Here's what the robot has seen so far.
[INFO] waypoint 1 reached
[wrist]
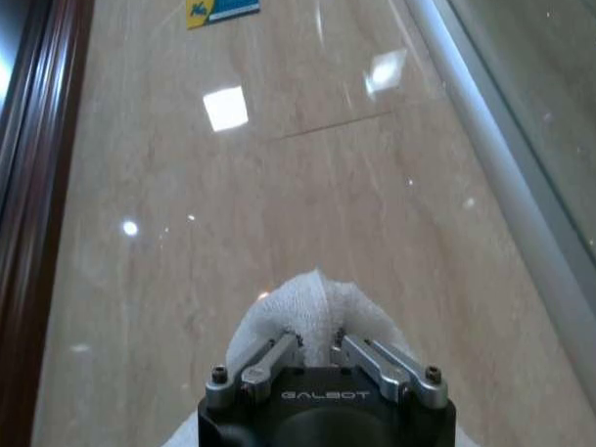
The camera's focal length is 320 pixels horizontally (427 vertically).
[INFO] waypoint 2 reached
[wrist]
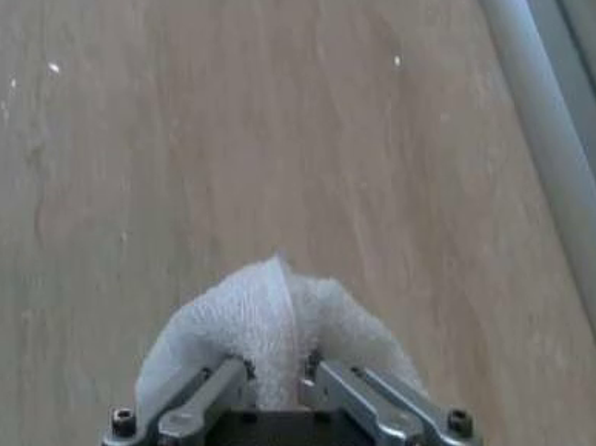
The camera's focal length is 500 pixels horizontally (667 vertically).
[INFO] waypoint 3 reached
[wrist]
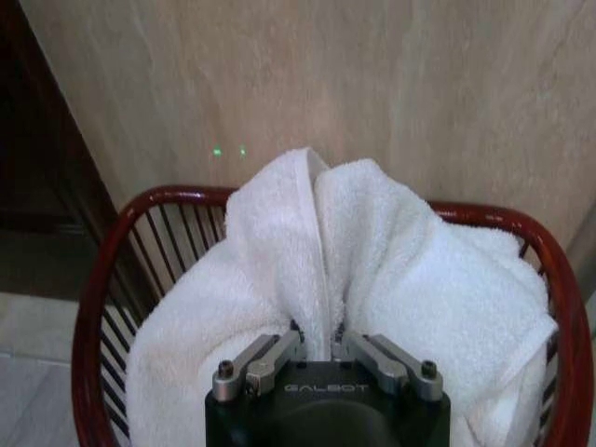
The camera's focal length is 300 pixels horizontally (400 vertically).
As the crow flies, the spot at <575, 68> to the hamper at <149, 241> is 415 mm.
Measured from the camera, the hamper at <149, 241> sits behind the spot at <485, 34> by 156 mm.
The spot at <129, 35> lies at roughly 243 mm from the camera.
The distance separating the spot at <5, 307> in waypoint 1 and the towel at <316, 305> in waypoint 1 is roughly 347 mm.
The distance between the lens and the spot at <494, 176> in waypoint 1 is 360 mm.
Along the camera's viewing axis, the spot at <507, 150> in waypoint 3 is 244 mm out.
